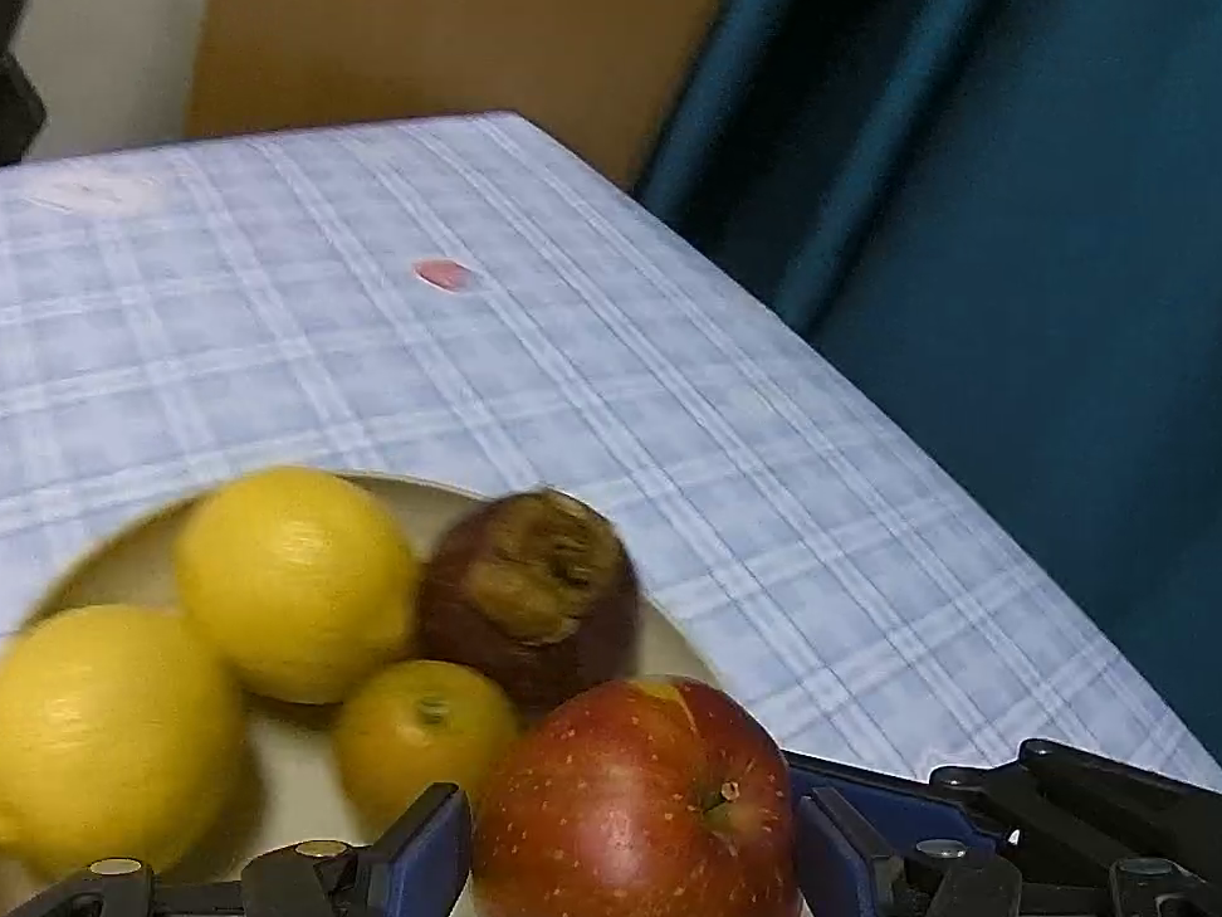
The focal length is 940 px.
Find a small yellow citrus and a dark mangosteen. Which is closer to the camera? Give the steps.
Small yellow citrus: pixel (426, 742), depth ≈ 17.5 cm
Dark mangosteen: pixel (532, 603), depth ≈ 19.7 cm
Comparison: 17.5 < 19.7
Closer: small yellow citrus
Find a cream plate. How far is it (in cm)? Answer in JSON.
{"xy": [107, 562], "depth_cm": 19.6}
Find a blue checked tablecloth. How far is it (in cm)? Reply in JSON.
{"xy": [269, 339], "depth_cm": 30.2}
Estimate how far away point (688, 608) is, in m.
0.289
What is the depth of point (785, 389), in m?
0.412
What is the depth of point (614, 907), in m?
0.123
